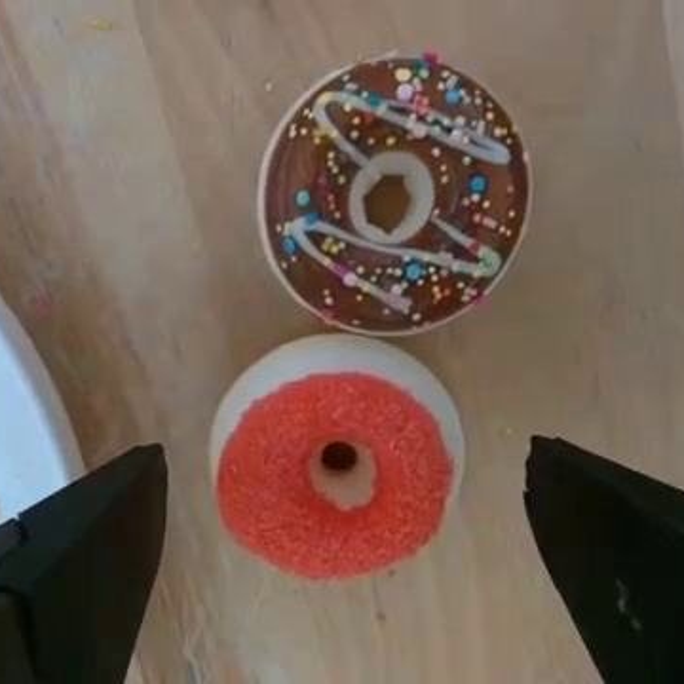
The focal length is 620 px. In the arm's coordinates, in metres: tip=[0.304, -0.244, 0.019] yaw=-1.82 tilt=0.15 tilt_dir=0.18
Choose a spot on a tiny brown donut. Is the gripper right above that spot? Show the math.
Tiny brown donut: pixel (396, 187)
Going straight down, the gripper lands at: (340, 449)
Error right in the picture ≈ 0.010 m
Error up in the picture ≈ 0.047 m
Picture right, in the arm's axes = (cos(yaw), sin(yaw)) = (cos(-1.82), sin(-1.82)) = (-0.247, -0.969)
Picture up, in the arm's axes = (-sin(yaw), cos(yaw)) = (0.969, -0.247)
Move = error right × picture right + error up × picture up = 0.010 × (-0.247, -0.969) + 0.047 × (0.969, -0.247) = (0.043, -0.021) m
New position = tip + move = (0.304, -0.244) + (0.043, -0.021) = (0.347, -0.265) m
Length of the move = √(0.043² + (-0.021)²) = 0.048 m
Lined up (within 0.02 m)? 0.048 ≥ 0.02, so no
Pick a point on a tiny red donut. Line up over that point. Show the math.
Tiny red donut: pixel (323, 542)
Going straight down, the gripper lands at: (340, 449)
Error right in the picture ≈ -0.003 m
Error up in the picture ≈ -0.018 m
Picture right, in the arm's axes = (cos(yaw), sin(yaw)) = (cos(-1.82), sin(-1.82)) = (-0.247, -0.969)
Picture up, in the arm's axes = (-sin(yaw), cos(yaw)) = (0.969, -0.247)
Move = error right × picture right + error up × picture up = -0.003 × (-0.247, -0.969) + (-0.018) × (0.969, -0.247) = (-0.017, 0.007) m
New position = tip + move = (0.304, -0.244) + (-0.017, 0.007) = (0.287, -0.237) m
Length of the move = √((-0.017)² + 0.007²) = 0.018 m
Lined up before the move (within 0.02 m)? 0.018 < 0.02, so yes
